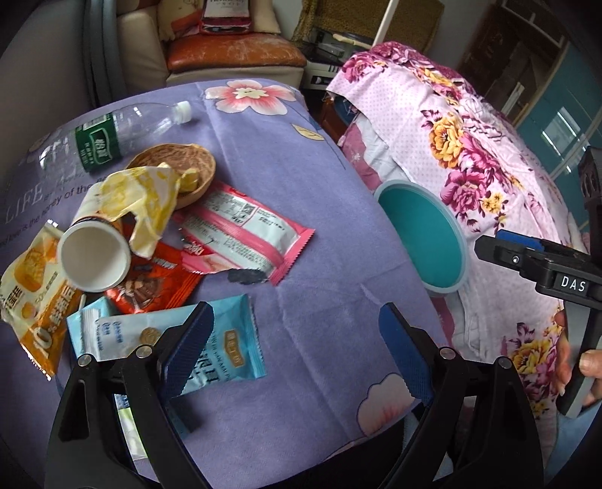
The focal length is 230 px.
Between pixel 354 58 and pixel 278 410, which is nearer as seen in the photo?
pixel 278 410

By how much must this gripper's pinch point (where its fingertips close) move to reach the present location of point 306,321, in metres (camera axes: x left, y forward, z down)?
(-0.011, 0.060, 0.030)

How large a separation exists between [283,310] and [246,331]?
0.04 metres

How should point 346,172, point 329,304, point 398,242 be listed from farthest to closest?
point 346,172 → point 398,242 → point 329,304

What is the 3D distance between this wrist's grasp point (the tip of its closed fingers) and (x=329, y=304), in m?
0.08

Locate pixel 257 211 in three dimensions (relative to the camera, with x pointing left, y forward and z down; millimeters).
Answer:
(35, 216, -31)

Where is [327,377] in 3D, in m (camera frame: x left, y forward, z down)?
(-0.028, 0.169, 0.112)

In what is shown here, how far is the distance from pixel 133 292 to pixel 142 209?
2.63 inches

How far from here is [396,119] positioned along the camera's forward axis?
0.49 m

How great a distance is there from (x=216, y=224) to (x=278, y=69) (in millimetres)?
993

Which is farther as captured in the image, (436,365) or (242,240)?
(242,240)

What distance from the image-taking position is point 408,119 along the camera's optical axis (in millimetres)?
451

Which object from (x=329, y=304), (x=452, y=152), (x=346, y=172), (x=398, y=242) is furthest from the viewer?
(x=452, y=152)

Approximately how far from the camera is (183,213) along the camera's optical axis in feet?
0.65

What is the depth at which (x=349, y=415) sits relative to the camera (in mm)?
155

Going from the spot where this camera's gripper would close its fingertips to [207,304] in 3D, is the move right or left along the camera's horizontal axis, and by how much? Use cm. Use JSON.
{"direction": "left", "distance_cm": 4.2}

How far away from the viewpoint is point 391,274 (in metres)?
0.23

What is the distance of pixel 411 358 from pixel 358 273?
0.15 metres

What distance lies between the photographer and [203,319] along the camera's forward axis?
97 mm

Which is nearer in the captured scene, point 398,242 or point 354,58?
point 398,242

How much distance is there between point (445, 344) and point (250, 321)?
0.22 m

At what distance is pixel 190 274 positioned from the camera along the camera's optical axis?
0.578 feet

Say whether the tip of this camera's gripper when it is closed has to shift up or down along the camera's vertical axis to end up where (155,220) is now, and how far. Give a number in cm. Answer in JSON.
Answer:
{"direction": "up", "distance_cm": 5.0}

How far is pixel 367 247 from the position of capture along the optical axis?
24.2 cm

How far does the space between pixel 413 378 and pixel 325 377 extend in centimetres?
11.8

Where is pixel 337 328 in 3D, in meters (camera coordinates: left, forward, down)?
(-0.038, 0.192, 0.074)

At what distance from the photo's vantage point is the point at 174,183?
0.540 feet
